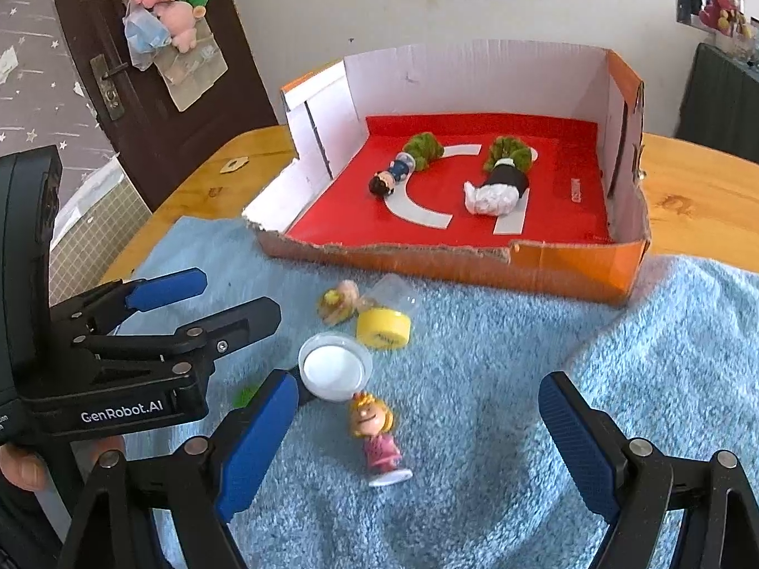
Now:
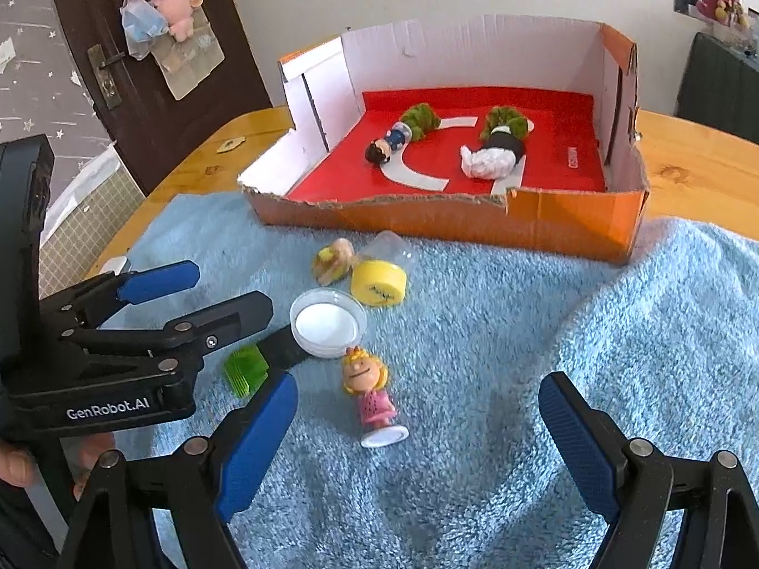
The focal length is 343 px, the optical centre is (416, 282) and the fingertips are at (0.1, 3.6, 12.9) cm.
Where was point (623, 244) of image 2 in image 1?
[623, 289]
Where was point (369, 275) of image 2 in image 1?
[374, 322]
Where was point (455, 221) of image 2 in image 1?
[458, 267]
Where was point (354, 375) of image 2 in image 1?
[361, 421]
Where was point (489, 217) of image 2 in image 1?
[492, 266]
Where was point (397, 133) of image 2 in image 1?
[400, 164]
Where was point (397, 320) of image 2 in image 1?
[402, 364]
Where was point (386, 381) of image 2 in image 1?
[391, 424]
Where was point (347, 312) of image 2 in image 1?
[353, 355]
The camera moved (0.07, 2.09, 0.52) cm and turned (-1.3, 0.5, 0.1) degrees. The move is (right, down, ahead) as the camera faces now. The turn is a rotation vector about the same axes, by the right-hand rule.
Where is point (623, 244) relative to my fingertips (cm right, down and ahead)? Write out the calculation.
Same point in image 1: (623, 289)
Lens distortion: too large to triangulate
Depth ≈ 16.5 cm
Right of the camera ≈ 11.5 cm
Down from the camera ≈ -2.1 cm
From the fingertips = (right, down, depth) - fingertips = (11.5, -2.1, 16.5) - (0.1, 3.6, 12.9) = (11.4, -5.7, 3.6) cm
Between the fingers? no
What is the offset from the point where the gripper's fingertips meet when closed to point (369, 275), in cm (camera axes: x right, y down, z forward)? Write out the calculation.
Same point in image 1: (374, 322)
Lens distortion: small
With the camera's turn undone = (374, 322) rotated by (1.3, -0.5, -0.1) degrees = (371, 314)
Parallax in y = 314 - 275 = 39 px
Pixels from centre = 314 - 282 = 32 px
Depth = (focal length × move down - pixels from centre × move ahead) / parallax = (343 × 2.09 - 32 × 0.52) / 39 = (716.87 - 16.64) / 39 = 700.23 / 39 = 18.0 cm
Right of the camera = (x - centre x) × depth / focal length = (369 - 416) × 18.0 / 343 = -2.5 cm
Down from the camera = (y - centre y) × depth / focal length = (275 - 282) × 18.0 / 343 = -0.4 cm
From the fingertips = (right, down, depth) - fingertips = (-2.5, -0.4, 18.0) - (0.1, 3.6, 12.9) = (-2.6, -4.0, 5.1) cm
Between the fingers? no
